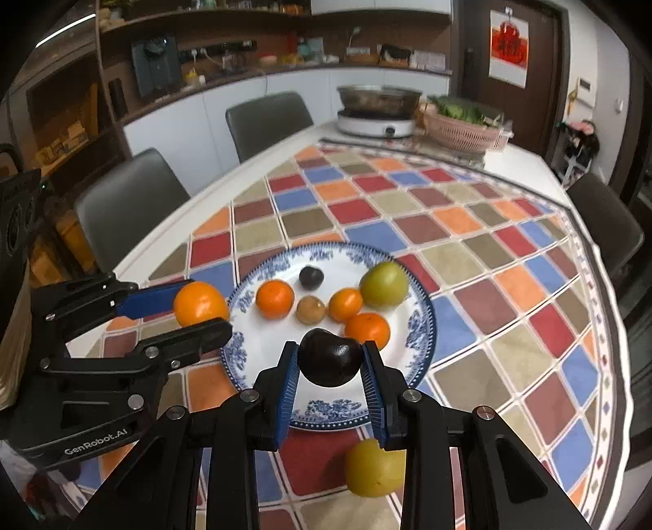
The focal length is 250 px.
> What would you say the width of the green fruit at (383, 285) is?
4.7 centimetres
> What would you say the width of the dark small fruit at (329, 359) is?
2.9 centimetres
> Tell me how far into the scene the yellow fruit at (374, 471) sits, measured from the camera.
12.4 centimetres
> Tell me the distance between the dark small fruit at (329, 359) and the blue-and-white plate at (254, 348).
15.1 centimetres
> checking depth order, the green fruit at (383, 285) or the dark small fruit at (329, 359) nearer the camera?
The dark small fruit
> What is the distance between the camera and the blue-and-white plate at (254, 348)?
23.2 centimetres
